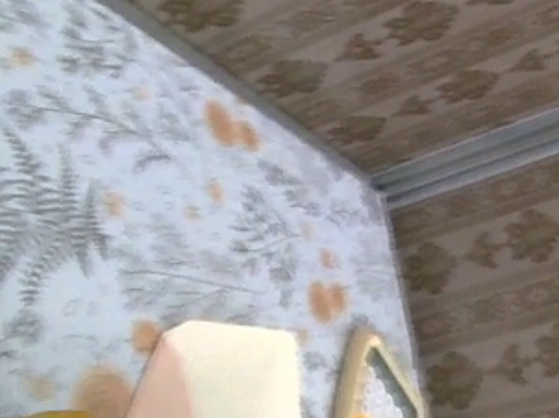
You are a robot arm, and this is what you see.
Q: Distance, the spot at (258, 17) to the spot at (354, 139), in m? Leave out the unit.
A: 0.264
Q: Give the depth of the spot at (456, 363) relative to the camera. In m, please. Leave out the unit.
A: 0.850
Q: How far away does the spot at (550, 98) sit from the point where this was shot, in m? Leave out the unit.
A: 0.807
Q: Distance between the spot at (2, 402) and the spot at (482, 30) please
In m, please. Leave out the unit.
A: 0.516
Q: Would you say the spot at (258, 17) lies more than 2 m from where the camera is?
A: Nope
Q: distance from camera to the spot at (137, 178), in m? Leave out the unit.
A: 0.483
Q: As seen in the photo, which lies farther from the camera: the spot at (2, 402) or the spot at (482, 30)?
A: spot at (482, 30)
